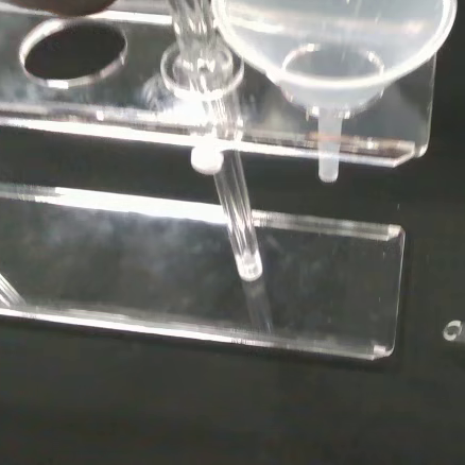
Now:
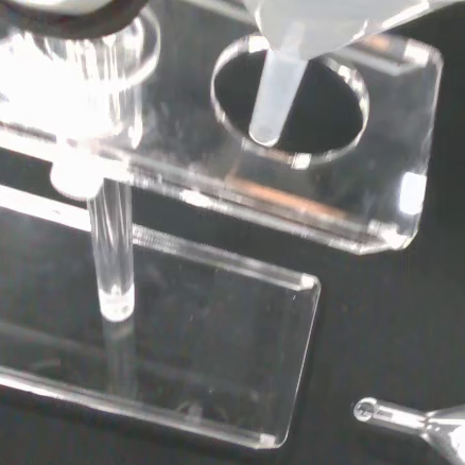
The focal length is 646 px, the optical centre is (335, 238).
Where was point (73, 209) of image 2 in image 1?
[207, 206]
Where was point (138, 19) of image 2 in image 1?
[227, 50]
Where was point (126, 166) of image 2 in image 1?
[234, 139]
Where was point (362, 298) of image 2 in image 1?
[441, 239]
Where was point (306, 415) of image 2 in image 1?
[406, 333]
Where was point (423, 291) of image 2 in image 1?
out of view
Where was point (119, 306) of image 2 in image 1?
[251, 266]
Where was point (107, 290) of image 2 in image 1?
[240, 253]
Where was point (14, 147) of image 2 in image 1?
[167, 141]
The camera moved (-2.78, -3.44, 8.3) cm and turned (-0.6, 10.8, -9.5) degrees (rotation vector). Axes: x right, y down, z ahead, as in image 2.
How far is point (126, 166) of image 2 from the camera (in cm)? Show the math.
Same point in image 1: (234, 139)
Lens distortion: small
Without the rotation = (234, 139) rotated by (0.6, -10.8, 9.5) degrees = (124, 101)
Shift in y = 101 - 166 = -65 px
Pixels from centre = 101 - 238 = -137 px
Depth = (focal length * move down - pixels from centre * move ahead) / shift = (646 * (-3.44) - (-137) * 8.3) / (-65) = (-2222.24 - (-1137.1)) / (-65) = -1085.14 / (-65) = 16.7 cm
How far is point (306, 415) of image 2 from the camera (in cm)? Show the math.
Same point in image 1: (406, 333)
Lens distortion: small
Without the rotation = (406, 333) rotated by (0.6, -10.8, 9.5) degrees = (268, 326)
Shift in y = 326 - 415 = -89 px
Pixels from centre = 326 - 238 = 88 px
Depth = (focal length * move down - pixels from centre * move ahead) / shift = (646 * (-3.44) - 88 * 8.3) / (-89) = (-2222.24 - 730.4) / (-89) = -2952.64 / (-89) = 33.2 cm
